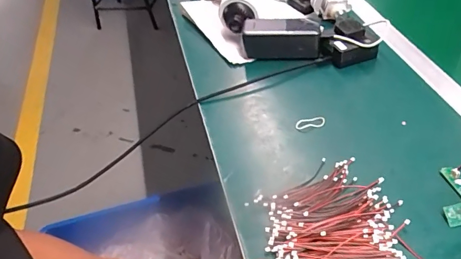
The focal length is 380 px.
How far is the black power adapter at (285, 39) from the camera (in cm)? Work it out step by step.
Edges: (241, 39), (320, 39)
Physical size ≈ 13.1 cm
Size in the image = 320 − 241 = 79 px
Distance = focal length × physical size ÷ size in the image = 380 × 13.1 ÷ 79 = 63.0 cm
